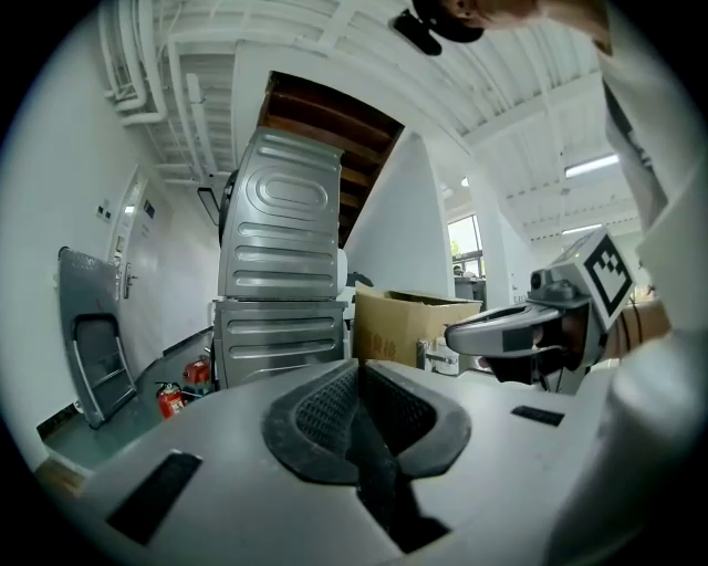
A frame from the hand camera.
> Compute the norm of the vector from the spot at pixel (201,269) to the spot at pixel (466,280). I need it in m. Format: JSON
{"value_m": 4.38}
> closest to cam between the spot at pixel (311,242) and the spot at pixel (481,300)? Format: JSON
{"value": "spot at pixel (311,242)"}
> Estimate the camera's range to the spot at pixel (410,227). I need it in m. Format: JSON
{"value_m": 1.40}
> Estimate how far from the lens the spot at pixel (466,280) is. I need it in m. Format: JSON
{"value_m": 1.36}
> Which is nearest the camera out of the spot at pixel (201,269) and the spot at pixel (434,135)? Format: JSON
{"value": "spot at pixel (434,135)"}
